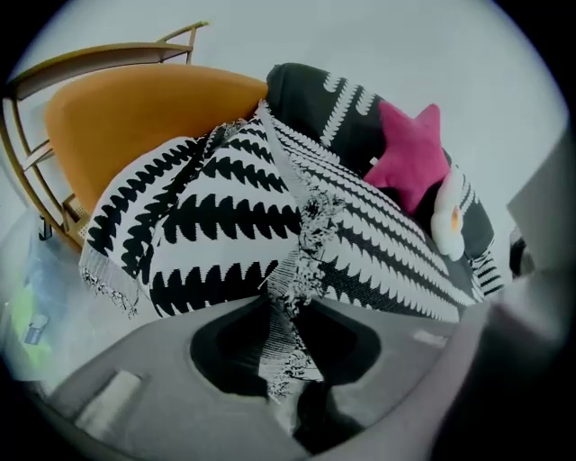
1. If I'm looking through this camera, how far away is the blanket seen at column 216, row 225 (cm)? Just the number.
11.4
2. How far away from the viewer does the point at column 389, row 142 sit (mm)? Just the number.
308
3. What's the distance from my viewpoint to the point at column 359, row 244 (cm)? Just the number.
17.3
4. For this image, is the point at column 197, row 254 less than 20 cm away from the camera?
yes
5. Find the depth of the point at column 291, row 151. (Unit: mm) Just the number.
309
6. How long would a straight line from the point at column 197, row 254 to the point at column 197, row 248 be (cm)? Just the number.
0.5
